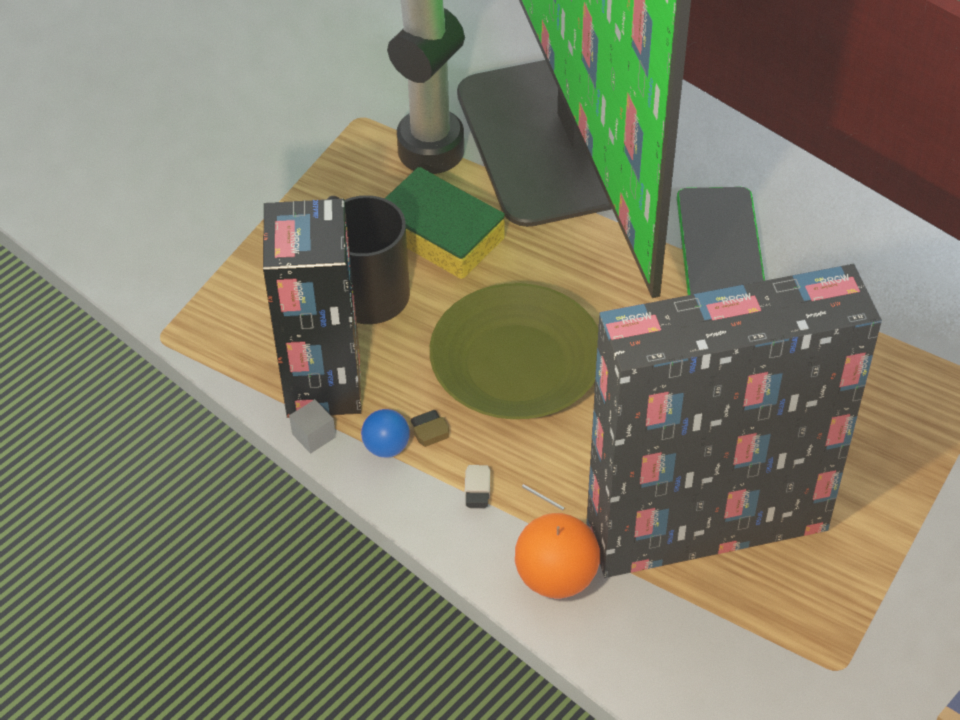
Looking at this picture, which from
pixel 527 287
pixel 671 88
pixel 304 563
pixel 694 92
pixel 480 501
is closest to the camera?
pixel 671 88

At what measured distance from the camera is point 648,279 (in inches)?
63.49

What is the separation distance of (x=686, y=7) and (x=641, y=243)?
0.300 metres

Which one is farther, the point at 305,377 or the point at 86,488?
the point at 86,488

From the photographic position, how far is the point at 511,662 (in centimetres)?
216.3

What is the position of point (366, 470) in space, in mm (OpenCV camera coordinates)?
(-100, 97, 1593)

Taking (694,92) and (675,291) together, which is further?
(694,92)

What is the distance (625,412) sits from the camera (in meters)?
1.340

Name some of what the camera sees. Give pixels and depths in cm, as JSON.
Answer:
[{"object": "plug", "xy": [430, 428], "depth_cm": 160.7}]

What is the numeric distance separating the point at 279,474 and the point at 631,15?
1.032 meters

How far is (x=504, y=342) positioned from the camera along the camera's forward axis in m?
1.676

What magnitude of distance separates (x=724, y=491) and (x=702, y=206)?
0.408 m

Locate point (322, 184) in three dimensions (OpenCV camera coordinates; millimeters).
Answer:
(-158, -176, 1810)

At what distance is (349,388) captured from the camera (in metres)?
1.600

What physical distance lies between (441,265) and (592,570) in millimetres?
388

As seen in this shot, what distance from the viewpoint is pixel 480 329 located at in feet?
5.520

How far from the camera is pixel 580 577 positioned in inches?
57.93

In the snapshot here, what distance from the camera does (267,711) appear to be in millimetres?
2126
